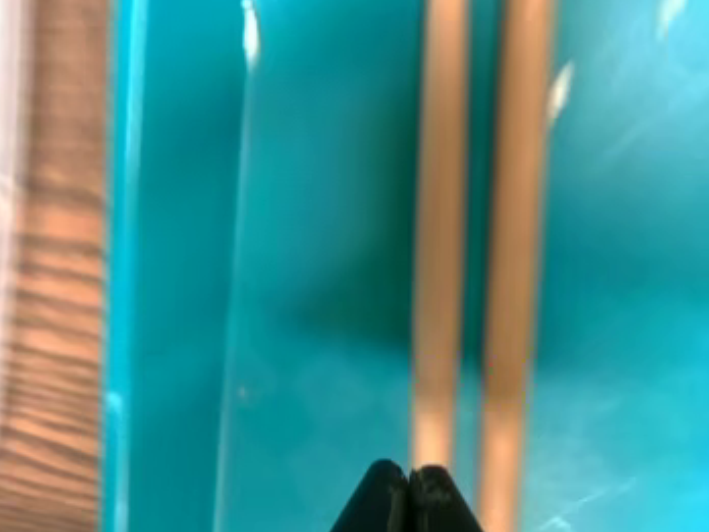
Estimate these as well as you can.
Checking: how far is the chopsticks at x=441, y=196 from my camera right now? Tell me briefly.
It's 10.8 centimetres away.
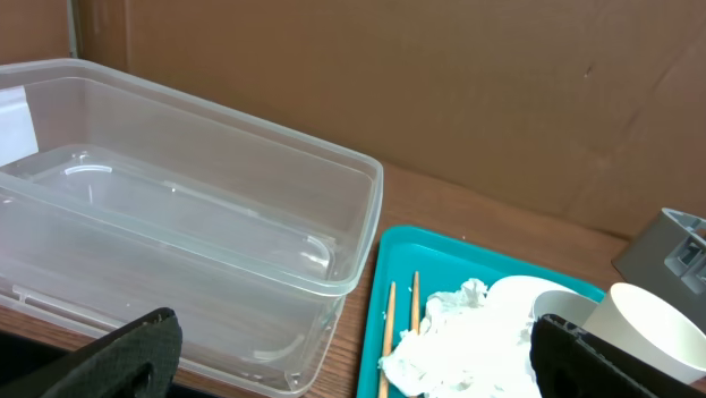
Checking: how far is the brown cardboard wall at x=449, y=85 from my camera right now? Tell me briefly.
It's 55.1 centimetres away.
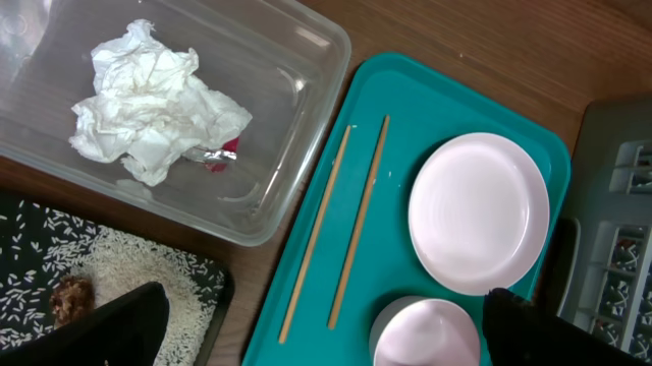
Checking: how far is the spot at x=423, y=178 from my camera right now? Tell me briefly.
It's 37.3 centimetres away.
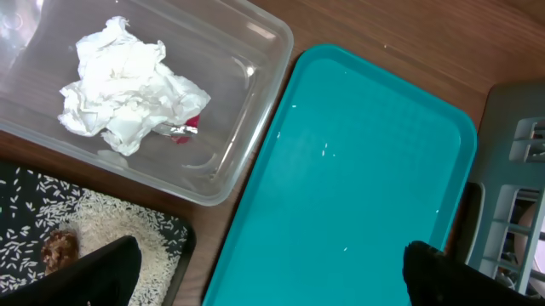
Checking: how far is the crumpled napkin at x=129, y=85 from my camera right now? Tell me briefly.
It's 27.5 centimetres away.
